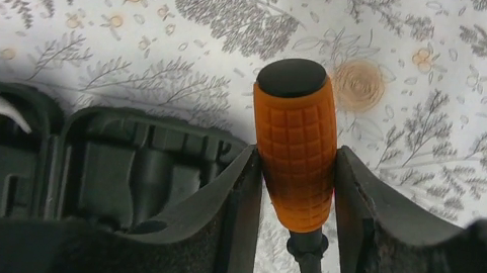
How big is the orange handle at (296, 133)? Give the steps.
Real span ≈ 6.4 cm
Opposite edges: (290, 60), (304, 231)
Span in pixels = √((304 − 290)² + (231 − 60)²) = 172 px
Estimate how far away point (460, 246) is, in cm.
3.3
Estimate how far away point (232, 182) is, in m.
0.10
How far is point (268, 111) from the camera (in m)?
0.12
